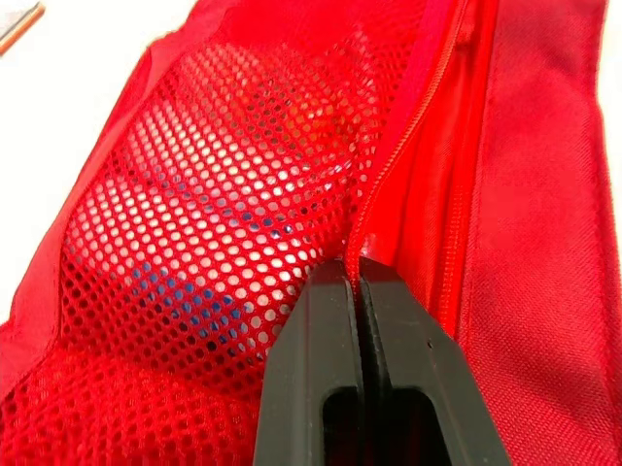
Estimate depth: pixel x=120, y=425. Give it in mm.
84 mm.
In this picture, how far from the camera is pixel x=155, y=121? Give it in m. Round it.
Looks like 0.12 m.
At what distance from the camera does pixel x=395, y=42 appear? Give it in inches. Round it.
It's 5 in away.
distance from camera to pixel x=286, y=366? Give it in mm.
60 mm.
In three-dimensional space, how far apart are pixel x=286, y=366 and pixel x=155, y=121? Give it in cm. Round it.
Best guess: 10 cm.
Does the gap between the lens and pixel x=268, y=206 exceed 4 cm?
Yes.
